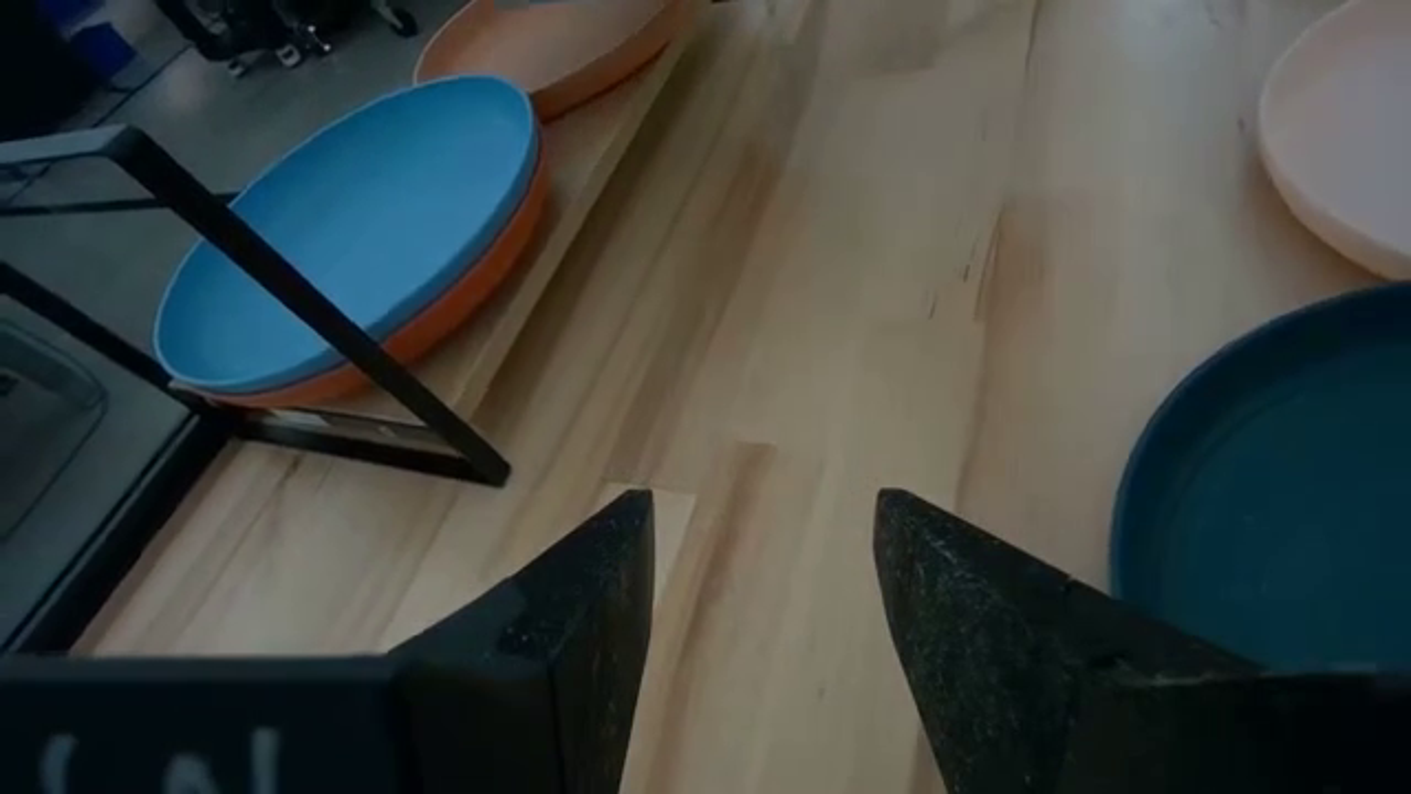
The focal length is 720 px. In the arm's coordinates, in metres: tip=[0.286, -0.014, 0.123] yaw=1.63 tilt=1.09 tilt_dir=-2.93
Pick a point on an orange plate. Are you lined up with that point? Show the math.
Orange plate: at (477, 279)
Where the gripper would land if lowered straight down: (872, 757)
Offset right in the picture ~ -0.123 m
Offset up in the picture ~ 0.168 m
Picture right, in the arm's axes = (cos(yaw), sin(yaw)) = (cos(1.63), sin(1.63)) = (-0.059, 0.998)
Picture up, in the arm's axes = (-sin(yaw), cos(yaw)) = (-0.998, -0.059)
Move = offset right * picture right + offset up * picture up = -0.123 * (-0.059, 0.998) + 0.168 * (-0.998, -0.059) = (-0.160, -0.133) m
New position = tip + move = (0.286, -0.014) + (-0.160, -0.133) = (0.126, -0.147) m
Distance to move = sqrt((-0.160)**2 + (-0.133)**2) = 0.208 m
Lined up (within 0.02 m)? 0.208 >= 0.02, so no
